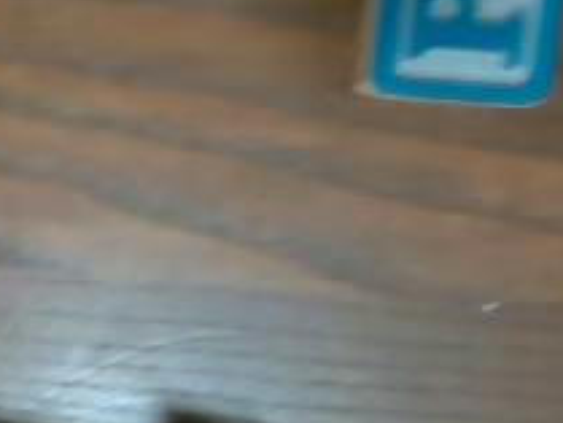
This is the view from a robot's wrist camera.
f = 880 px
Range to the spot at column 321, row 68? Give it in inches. 7.4 in.
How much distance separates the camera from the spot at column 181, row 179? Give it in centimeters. 19.1 cm.
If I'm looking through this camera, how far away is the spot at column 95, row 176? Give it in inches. 7.5 in.
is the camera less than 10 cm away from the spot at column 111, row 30 No.
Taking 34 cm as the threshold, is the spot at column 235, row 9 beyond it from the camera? No.
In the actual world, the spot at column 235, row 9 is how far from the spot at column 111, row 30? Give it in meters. 0.027 m.
